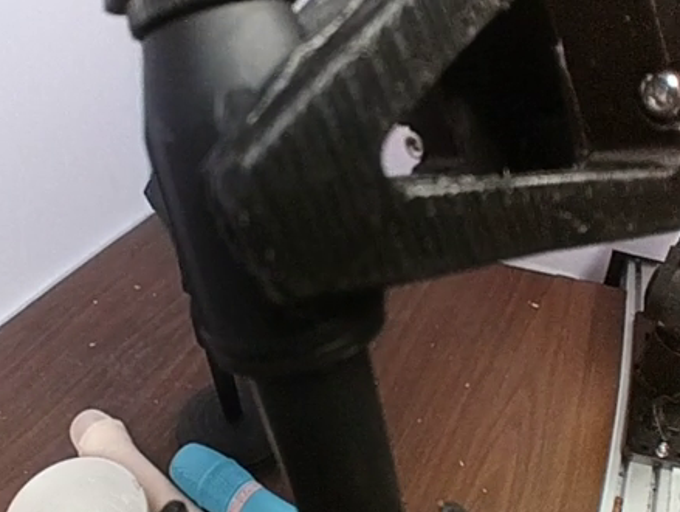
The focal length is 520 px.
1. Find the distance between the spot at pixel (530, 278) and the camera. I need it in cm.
~59.9 cm
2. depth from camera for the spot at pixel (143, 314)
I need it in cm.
~59.5 cm
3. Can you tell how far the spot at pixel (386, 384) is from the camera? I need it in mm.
~483 mm
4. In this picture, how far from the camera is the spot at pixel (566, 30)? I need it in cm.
~6.7 cm
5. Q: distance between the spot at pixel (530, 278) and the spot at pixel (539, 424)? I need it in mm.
~219 mm
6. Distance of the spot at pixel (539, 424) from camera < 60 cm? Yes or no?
Yes
